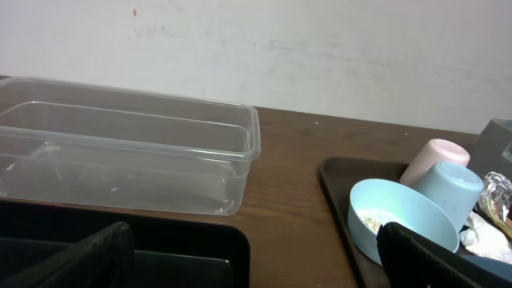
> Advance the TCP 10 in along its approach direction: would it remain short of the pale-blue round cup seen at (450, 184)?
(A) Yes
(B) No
B
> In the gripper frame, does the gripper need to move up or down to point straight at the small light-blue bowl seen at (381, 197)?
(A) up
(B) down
B
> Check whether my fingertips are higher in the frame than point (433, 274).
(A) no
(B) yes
B
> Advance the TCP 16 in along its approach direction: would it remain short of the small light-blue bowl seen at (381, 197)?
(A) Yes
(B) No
B
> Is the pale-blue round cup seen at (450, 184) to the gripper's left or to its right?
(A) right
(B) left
A
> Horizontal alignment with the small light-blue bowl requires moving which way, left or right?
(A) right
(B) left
A
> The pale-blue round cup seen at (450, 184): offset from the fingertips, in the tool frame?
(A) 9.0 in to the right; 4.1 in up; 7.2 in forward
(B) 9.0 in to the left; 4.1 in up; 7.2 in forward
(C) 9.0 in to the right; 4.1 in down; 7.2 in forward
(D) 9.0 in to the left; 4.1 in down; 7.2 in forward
C
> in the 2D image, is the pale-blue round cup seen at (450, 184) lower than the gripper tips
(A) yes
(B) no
B
